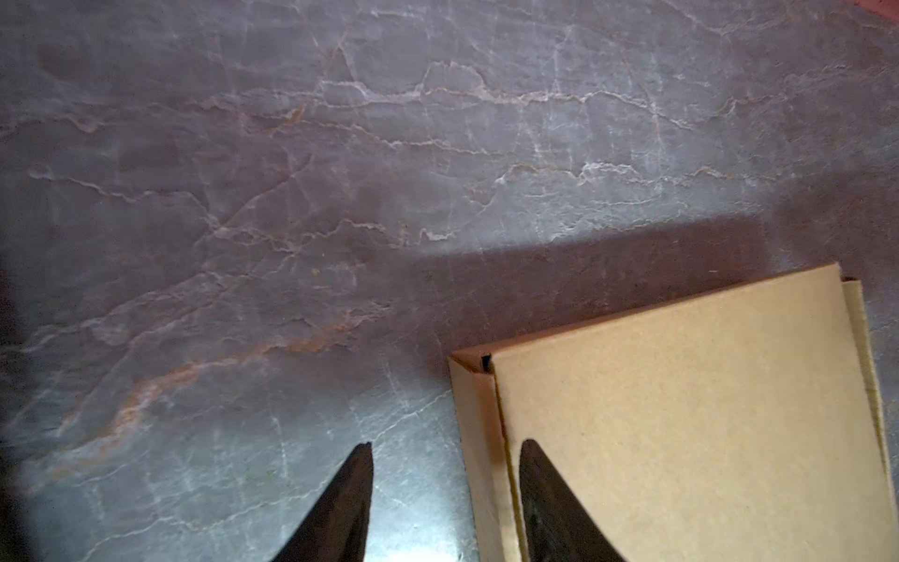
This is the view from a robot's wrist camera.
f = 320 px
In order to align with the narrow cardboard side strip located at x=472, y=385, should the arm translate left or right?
right
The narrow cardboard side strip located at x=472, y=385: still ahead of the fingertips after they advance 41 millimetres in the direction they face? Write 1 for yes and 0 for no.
0
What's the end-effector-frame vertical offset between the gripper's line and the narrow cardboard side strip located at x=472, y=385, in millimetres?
8 millimetres up
